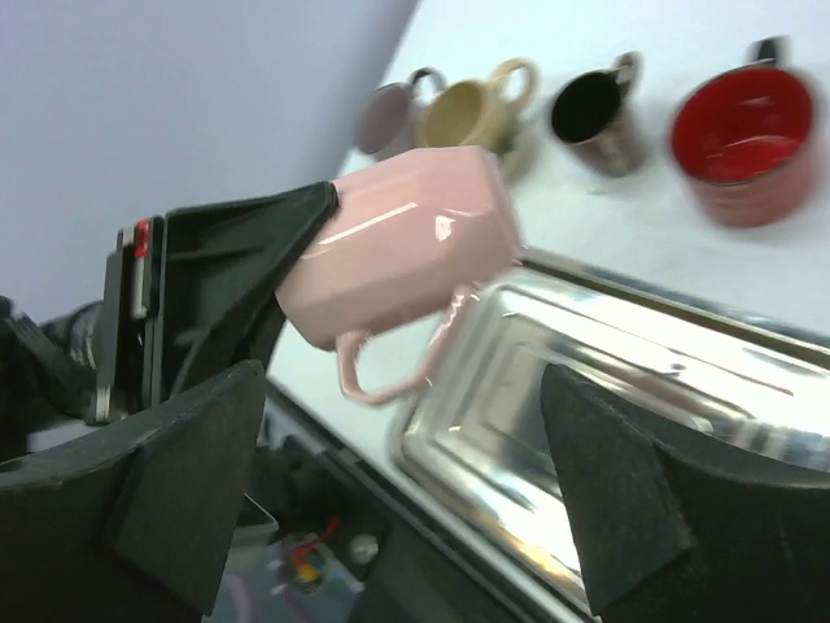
Operator: By how much should the gripper move forward to bring its tips level with the pink mug located at <422, 230>? Round it.
Robot: about 3 inches
